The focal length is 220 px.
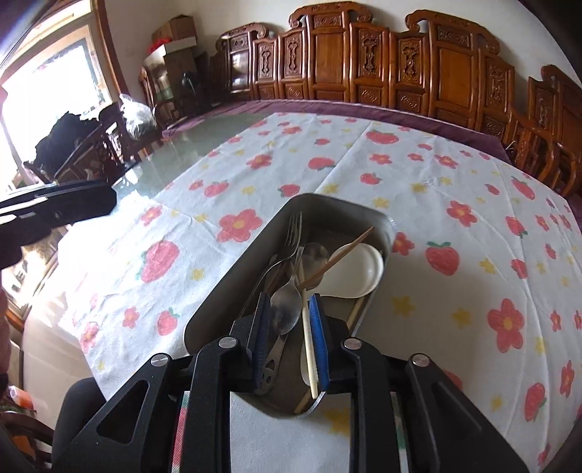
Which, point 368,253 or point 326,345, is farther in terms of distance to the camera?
point 368,253

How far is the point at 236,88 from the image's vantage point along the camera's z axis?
1.369m

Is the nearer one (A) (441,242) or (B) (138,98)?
(A) (441,242)

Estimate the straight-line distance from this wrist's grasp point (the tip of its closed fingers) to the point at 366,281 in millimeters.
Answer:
109

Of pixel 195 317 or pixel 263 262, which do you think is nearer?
pixel 195 317

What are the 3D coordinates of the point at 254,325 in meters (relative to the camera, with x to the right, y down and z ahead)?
(-0.015, 0.035, 0.092)

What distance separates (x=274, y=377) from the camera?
0.176m

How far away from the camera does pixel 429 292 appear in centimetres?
20.5

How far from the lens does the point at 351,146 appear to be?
431mm

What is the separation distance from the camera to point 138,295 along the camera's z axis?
260 millimetres

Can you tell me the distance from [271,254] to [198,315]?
106 mm

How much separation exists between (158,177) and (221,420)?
604mm

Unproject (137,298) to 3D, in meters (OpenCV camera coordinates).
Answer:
(-0.215, 0.074, 0.257)

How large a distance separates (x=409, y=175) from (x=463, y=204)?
11.1 centimetres

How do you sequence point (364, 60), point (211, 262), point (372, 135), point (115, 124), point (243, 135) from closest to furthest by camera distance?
point (211, 262) < point (372, 135) < point (243, 135) < point (364, 60) < point (115, 124)

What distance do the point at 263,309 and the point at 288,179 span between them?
0.303 m

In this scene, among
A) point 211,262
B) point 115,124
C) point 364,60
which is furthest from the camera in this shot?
point 115,124

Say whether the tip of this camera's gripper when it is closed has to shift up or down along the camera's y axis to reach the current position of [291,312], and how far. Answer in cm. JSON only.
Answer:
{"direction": "down", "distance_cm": 2.3}

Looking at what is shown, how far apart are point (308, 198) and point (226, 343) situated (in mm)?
201

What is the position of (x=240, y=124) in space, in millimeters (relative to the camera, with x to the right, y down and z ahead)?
(-162, -397, 645)

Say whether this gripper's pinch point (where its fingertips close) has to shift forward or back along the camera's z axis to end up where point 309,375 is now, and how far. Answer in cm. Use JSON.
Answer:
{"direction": "forward", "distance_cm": 2.0}

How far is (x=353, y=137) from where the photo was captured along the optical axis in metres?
0.460

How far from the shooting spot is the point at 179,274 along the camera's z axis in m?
0.275

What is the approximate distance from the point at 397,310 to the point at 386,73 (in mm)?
1212

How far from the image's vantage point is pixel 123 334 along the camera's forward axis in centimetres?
22.1

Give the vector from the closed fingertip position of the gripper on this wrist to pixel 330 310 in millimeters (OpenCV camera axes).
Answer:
(39, 28, 83)

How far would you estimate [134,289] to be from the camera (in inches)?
10.51
